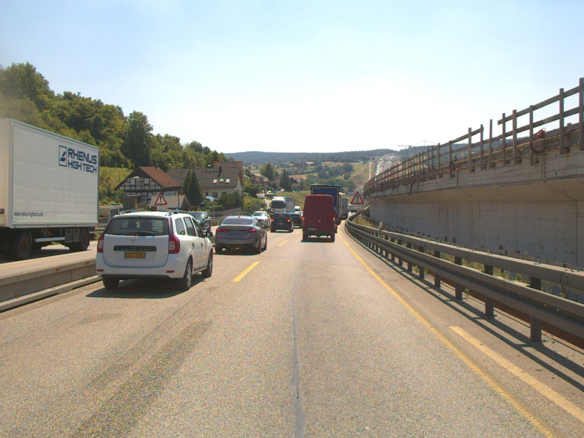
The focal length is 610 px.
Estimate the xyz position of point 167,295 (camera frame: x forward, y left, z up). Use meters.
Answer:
(11.44, 2.33, -1.37)

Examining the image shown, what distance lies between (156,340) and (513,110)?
1558 centimetres

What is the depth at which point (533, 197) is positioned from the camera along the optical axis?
67.3ft

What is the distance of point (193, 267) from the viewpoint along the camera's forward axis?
1260 cm

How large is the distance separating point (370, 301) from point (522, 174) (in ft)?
35.4

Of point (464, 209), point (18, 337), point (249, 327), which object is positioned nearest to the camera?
point (18, 337)

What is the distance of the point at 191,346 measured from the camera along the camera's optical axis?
278 inches

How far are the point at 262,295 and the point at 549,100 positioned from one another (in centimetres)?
1046

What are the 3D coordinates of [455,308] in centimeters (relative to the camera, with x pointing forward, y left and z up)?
(1018, -276, -145)

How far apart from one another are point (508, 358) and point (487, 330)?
175 cm

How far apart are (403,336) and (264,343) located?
1.84m

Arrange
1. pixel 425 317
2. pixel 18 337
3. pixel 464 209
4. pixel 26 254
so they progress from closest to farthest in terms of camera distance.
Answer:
pixel 18 337 < pixel 425 317 < pixel 26 254 < pixel 464 209

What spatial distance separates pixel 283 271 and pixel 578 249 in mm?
8815

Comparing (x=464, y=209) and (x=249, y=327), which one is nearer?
(x=249, y=327)

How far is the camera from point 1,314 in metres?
9.22

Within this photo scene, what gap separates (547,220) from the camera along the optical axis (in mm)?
19958

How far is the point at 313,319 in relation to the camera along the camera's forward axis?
887cm

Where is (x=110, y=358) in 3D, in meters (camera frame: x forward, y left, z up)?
(6.37, 1.88, -1.39)

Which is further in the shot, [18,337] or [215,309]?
[215,309]

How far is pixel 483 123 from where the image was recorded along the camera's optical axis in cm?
2322

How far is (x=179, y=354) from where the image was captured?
21.6ft

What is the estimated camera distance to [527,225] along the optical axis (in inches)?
857
